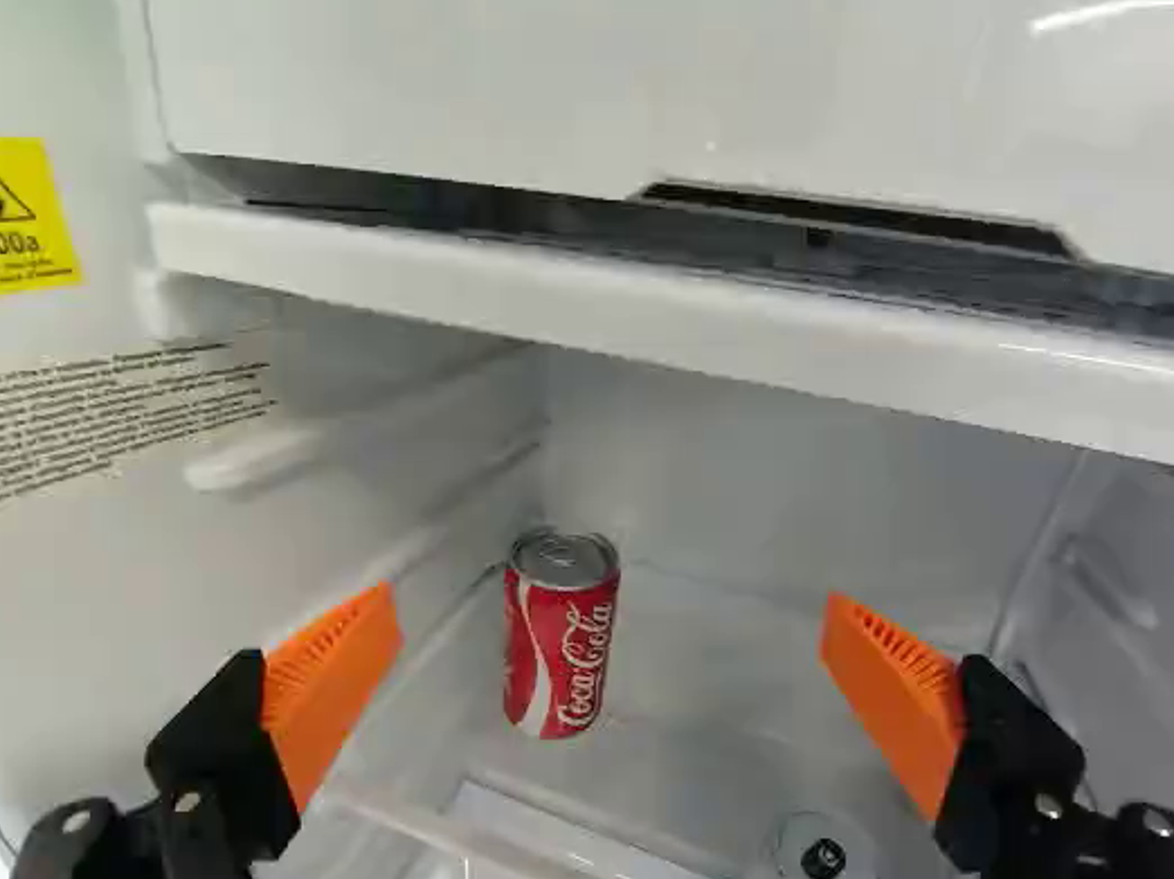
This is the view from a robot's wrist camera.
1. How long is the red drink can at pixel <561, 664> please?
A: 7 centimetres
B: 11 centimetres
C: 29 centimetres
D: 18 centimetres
B: 11 centimetres
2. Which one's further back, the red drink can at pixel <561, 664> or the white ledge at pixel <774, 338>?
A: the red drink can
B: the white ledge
A: the red drink can
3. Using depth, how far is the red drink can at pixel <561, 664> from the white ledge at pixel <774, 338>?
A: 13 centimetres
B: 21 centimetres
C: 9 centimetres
B: 21 centimetres
